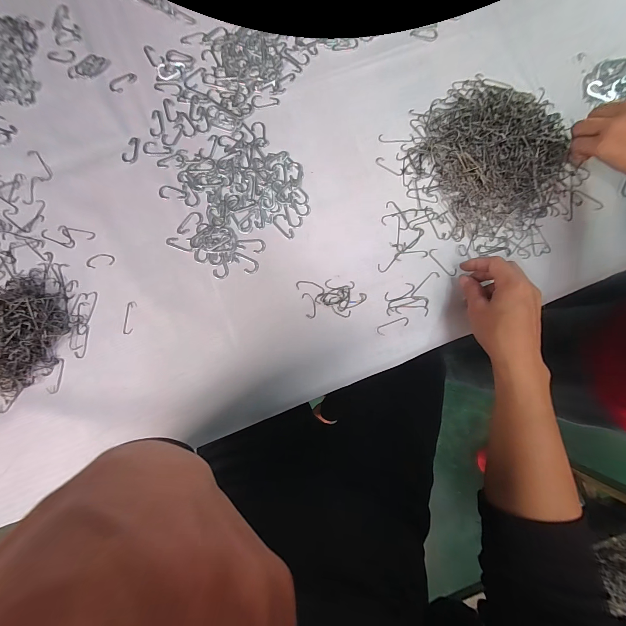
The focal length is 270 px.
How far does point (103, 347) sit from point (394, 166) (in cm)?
43.2

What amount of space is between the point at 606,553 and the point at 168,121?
4.203ft

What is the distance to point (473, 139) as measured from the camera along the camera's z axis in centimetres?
34.1

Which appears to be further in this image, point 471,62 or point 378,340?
point 471,62

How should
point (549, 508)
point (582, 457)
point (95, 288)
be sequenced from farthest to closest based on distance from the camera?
point (582, 457) > point (95, 288) > point (549, 508)

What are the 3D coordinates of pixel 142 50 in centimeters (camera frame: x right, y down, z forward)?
(-22.7, -35.0, 36.0)

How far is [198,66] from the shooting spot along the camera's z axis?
0.362 metres

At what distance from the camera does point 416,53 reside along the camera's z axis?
0.369 metres

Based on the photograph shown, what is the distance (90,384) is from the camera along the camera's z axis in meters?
0.326

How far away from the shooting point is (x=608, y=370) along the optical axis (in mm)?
366

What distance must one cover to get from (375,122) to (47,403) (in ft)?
1.782

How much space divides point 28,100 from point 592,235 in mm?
759

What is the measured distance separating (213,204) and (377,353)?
0.280 metres

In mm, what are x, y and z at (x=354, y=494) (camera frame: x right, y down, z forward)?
(54, 236, 352)

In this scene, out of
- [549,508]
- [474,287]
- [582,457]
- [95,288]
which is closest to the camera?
[549,508]

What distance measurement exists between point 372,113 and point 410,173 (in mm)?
97

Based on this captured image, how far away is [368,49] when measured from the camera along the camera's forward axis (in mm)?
370

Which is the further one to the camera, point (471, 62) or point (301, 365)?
point (471, 62)

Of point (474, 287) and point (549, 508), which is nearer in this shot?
point (549, 508)

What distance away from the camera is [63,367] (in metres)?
0.326

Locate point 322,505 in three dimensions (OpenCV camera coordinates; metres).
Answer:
(0.011, 0.241, 0.339)

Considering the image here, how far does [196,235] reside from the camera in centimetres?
34.0

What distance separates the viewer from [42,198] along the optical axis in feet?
1.118
